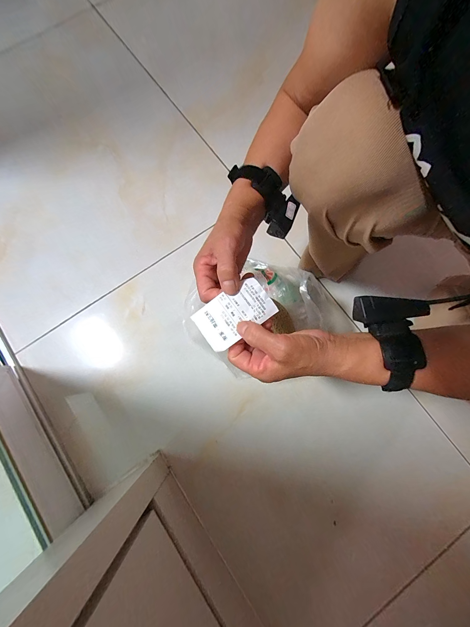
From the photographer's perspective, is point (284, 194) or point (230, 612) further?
point (230, 612)

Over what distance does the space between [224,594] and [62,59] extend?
1364 millimetres

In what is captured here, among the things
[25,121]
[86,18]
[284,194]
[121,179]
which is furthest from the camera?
[25,121]

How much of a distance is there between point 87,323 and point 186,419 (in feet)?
0.966

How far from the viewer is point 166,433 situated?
507 mm

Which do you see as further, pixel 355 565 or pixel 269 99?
pixel 269 99

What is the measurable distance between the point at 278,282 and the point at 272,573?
1.843 ft

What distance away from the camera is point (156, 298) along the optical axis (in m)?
0.567

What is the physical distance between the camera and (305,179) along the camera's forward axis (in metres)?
0.246

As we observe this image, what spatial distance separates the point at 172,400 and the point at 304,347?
363 millimetres

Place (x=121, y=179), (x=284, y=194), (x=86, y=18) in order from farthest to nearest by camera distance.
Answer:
(x=86, y=18) → (x=121, y=179) → (x=284, y=194)

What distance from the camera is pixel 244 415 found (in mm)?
524

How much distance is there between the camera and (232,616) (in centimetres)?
45.6

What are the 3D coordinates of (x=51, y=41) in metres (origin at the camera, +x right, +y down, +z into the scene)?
(-0.506, -0.750, 0.696)

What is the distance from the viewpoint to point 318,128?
0.712 feet

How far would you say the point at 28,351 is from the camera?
54.6cm

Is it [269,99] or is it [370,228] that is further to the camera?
[269,99]

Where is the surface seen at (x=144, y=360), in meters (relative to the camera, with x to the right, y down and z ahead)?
(-0.193, 0.100, 0.538)

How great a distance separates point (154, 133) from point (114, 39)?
41.2 centimetres

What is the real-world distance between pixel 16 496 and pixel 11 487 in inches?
0.66

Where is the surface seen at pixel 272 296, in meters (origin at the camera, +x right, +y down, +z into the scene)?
(0.081, -0.037, 0.538)

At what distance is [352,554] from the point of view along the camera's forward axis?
484mm

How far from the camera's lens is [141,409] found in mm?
516
